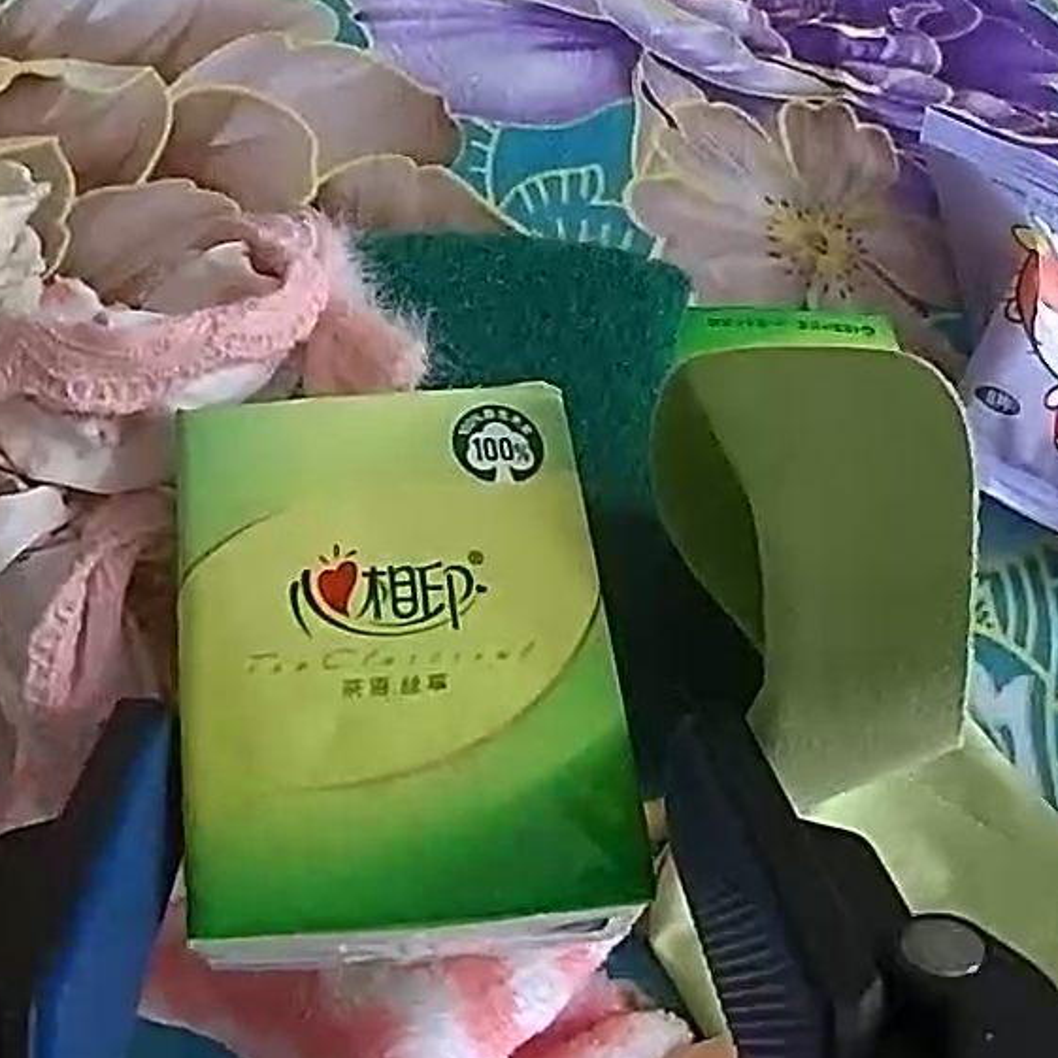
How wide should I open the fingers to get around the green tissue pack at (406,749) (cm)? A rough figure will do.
4
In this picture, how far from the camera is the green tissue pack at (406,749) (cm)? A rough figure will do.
11
